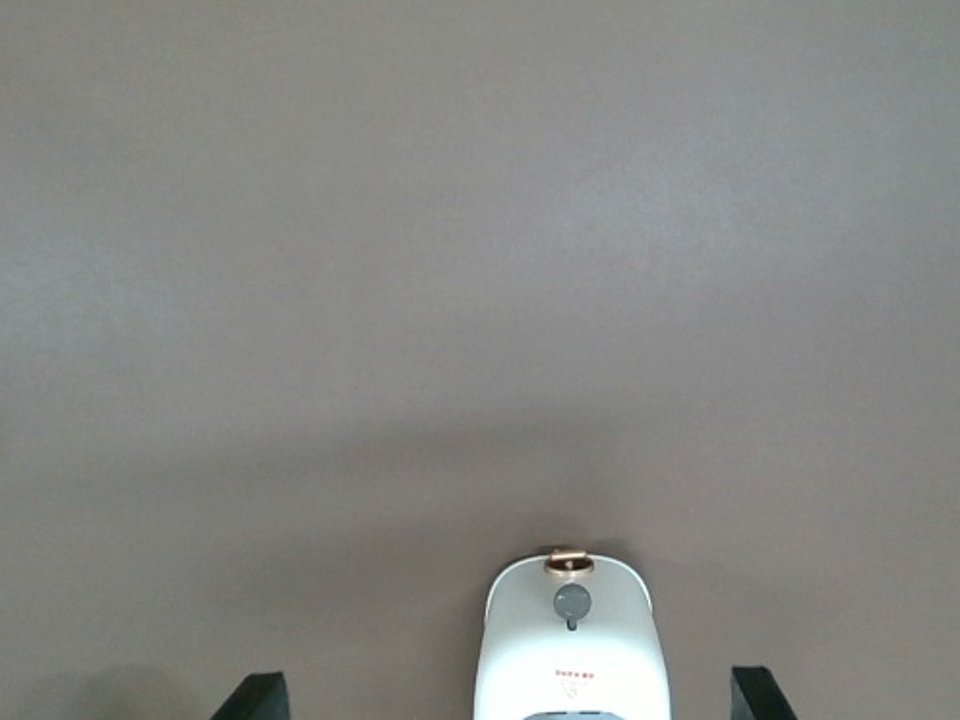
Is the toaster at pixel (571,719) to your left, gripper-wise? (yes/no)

no

